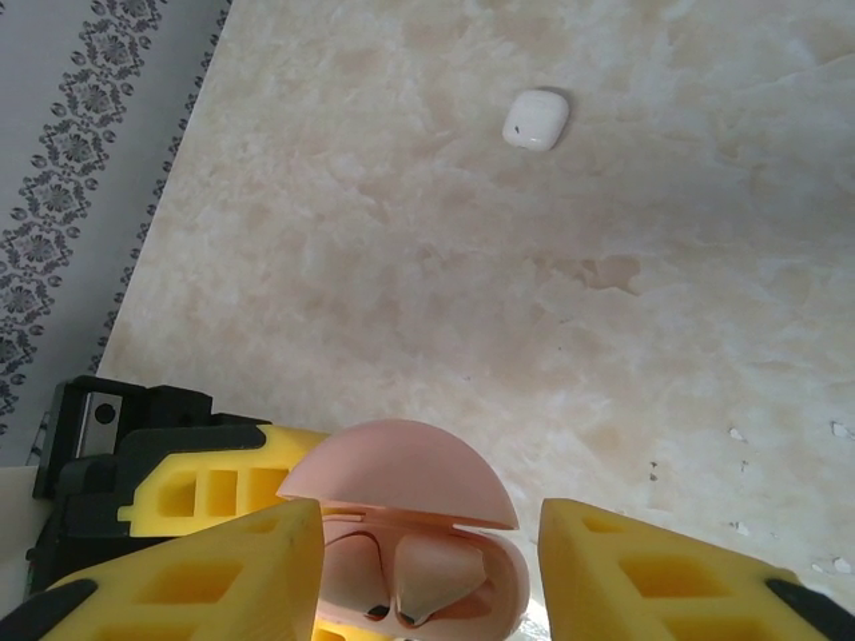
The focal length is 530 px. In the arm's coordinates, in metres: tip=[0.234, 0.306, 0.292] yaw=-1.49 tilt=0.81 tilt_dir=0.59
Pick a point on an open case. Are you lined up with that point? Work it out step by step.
Open case: at (401, 474)
Where the gripper would land if lowered vertically: (442, 521)
Offset right in the image ≈ -0.007 m
Offset up in the image ≈ 0.008 m
Image right, in the arm's axes = (cos(yaw), sin(yaw)) = (cos(-1.49), sin(-1.49)) = (0.081, -0.997)
Image up, in the arm's axes = (-sin(yaw), cos(yaw)) = (0.997, 0.081)
Move = offset right · image right + offset up · image up = -0.007 · (0.081, -0.997) + 0.008 · (0.997, 0.081) = (0.007, 0.008) m
Goal = tip + move = (0.234, 0.306) + (0.007, 0.008) = (0.241, 0.314) m
Distance to move = √(0.007² + 0.008²) = 0.011 m
Lined up (within 0.02 m)? 0.011 < 0.02, so yes
